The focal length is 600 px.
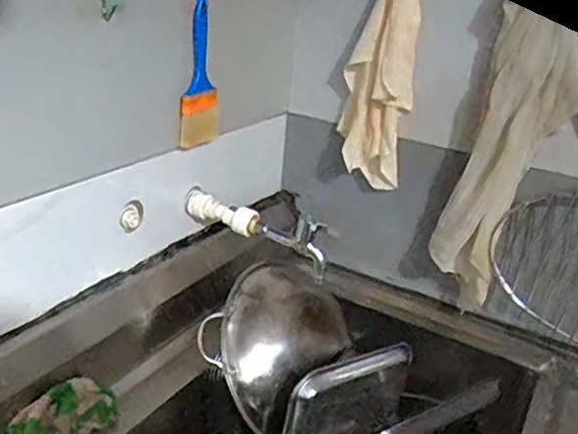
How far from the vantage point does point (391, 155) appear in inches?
41.22

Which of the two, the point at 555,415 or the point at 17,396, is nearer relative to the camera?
the point at 17,396

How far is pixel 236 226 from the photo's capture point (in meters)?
0.91

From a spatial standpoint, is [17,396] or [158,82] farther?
[158,82]

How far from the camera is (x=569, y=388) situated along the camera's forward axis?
39.86 inches

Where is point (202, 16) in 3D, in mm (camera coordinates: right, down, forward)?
(-123, -283, 854)

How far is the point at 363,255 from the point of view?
128.9 centimetres

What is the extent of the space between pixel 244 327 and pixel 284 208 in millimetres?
377

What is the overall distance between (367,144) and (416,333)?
13.99 inches

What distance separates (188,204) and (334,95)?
0.31 m

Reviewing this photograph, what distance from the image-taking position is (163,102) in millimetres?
878

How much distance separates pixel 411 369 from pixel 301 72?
55.1 centimetres

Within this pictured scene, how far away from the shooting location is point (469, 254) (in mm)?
994

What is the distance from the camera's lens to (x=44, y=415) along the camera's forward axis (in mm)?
666

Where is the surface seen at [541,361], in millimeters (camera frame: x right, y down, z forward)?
(437, 249, 1050)

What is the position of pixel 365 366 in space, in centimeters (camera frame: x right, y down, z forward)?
(12.3, 24.0, 97.5)

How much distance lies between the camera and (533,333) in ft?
3.51

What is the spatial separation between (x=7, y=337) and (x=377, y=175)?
0.67m

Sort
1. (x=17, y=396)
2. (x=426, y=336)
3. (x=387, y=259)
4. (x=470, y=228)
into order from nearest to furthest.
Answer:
(x=17, y=396), (x=470, y=228), (x=426, y=336), (x=387, y=259)

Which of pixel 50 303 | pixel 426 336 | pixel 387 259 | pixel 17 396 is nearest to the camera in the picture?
pixel 17 396

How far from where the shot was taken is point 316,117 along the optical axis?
43.05 inches

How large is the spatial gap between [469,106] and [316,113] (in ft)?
1.17

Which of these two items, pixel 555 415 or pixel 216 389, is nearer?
pixel 216 389
